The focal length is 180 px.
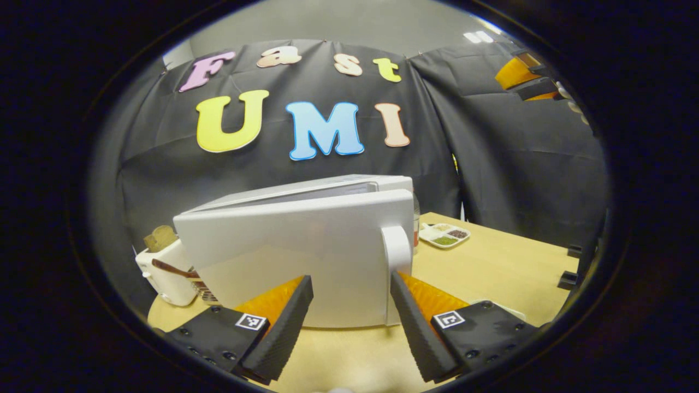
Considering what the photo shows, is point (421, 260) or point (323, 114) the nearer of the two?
point (421, 260)

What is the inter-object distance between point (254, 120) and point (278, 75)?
0.349 m

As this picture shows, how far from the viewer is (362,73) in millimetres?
829

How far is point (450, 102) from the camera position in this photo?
0.883 m

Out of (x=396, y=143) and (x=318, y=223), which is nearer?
(x=318, y=223)

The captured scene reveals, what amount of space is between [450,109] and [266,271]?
52.83 inches

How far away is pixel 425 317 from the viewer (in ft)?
0.230

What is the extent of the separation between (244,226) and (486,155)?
3.825 feet

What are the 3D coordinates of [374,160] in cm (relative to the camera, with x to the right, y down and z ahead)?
(13.0, -21.9, 84.3)

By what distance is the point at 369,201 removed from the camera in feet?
0.523

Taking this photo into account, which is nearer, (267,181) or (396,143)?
(267,181)

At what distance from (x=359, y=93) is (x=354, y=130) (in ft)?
0.961

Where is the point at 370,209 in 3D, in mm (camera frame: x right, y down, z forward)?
(20, 11, 161)

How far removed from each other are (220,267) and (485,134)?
1290mm

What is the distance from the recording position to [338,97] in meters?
0.765

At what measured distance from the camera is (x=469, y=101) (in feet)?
2.443

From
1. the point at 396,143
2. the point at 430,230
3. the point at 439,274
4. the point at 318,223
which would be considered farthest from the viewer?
the point at 396,143

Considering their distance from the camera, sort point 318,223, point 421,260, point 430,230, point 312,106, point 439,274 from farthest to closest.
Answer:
point 312,106
point 430,230
point 421,260
point 439,274
point 318,223

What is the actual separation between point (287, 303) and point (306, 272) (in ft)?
0.262

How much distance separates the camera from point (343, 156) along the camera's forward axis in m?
0.779

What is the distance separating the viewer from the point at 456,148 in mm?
935

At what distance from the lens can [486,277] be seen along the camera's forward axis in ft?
1.010

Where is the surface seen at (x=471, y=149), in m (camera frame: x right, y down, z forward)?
(0.764, -0.354, 0.849)
